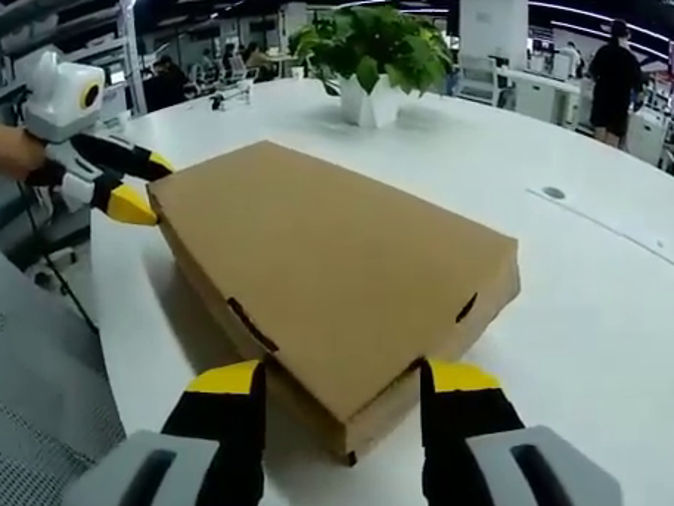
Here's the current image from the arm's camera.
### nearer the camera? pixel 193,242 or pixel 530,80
pixel 193,242

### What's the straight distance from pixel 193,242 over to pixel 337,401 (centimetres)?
12.7

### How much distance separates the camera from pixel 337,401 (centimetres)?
9.6

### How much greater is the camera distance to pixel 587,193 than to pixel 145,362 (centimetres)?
18.6

